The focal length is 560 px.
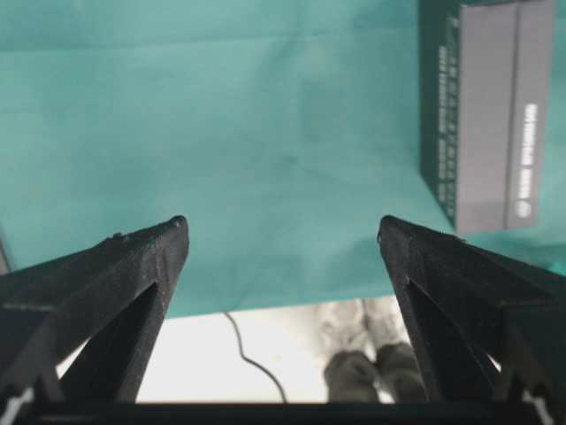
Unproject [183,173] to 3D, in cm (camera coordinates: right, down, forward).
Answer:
(-6.8, -2.7, 42.5)

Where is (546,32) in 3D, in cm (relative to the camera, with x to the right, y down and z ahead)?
(14.8, -9.6, 30.4)

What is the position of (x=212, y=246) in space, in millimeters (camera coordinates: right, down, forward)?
(-50, 30, 456)

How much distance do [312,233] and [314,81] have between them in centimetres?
12.4

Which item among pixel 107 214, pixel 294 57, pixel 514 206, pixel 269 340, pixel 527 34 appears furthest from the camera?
pixel 269 340

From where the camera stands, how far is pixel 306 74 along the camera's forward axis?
0.40 metres

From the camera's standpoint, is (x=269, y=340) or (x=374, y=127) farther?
(x=269, y=340)

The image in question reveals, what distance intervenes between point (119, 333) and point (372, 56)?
1.018 feet

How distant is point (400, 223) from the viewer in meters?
0.15

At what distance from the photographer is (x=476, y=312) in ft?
0.32

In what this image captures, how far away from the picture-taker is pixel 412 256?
0.431 ft

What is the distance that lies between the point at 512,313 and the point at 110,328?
9.1cm

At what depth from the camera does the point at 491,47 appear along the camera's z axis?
30.6cm

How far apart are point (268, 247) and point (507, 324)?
1.223 ft

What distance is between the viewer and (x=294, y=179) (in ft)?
1.42

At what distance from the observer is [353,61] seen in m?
0.39

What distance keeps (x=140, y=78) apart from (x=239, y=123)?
0.08m

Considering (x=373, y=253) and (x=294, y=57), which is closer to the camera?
(x=294, y=57)

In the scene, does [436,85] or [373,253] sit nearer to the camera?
[436,85]

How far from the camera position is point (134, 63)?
0.39 m

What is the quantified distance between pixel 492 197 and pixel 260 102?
0.557 feet

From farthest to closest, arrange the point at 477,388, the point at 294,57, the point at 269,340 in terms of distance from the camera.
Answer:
the point at 269,340 > the point at 294,57 > the point at 477,388

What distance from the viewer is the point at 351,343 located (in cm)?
140.5
